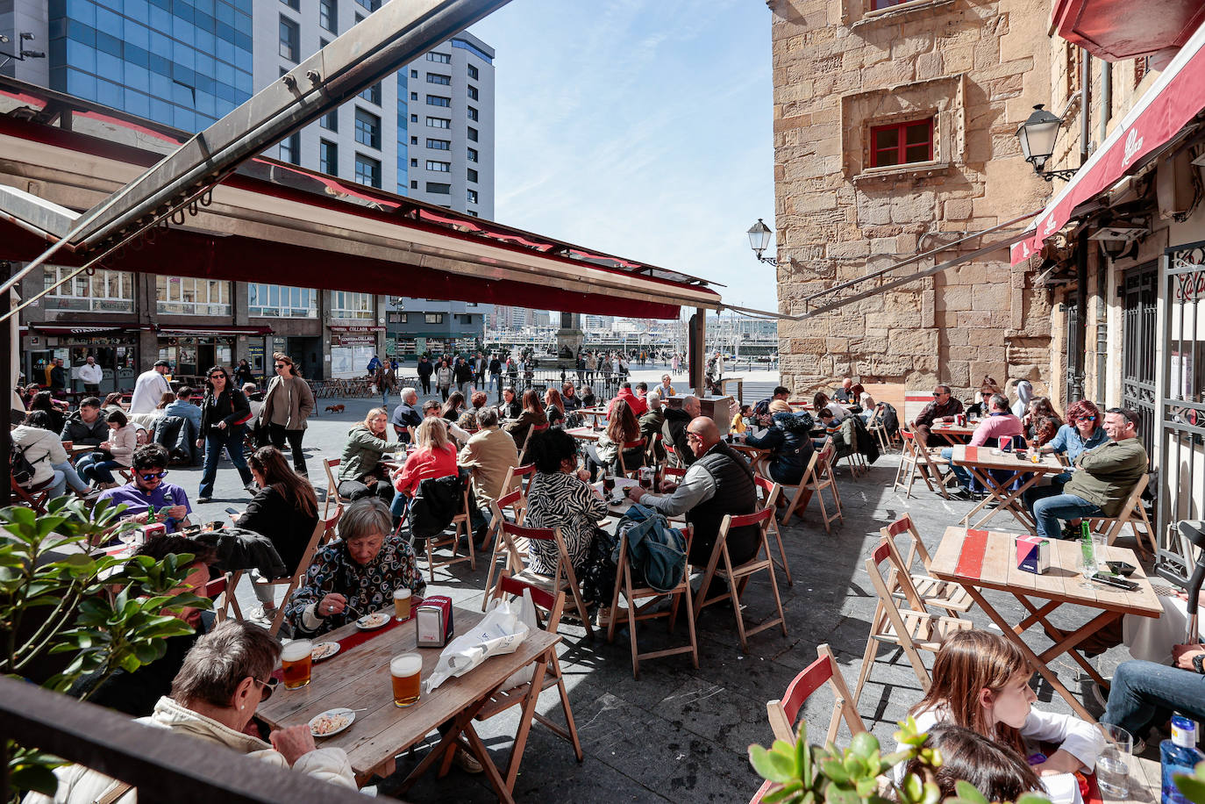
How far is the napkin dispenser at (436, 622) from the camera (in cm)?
269.5
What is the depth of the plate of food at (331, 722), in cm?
211.5
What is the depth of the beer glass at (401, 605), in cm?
296.5
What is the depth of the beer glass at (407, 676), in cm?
224.0
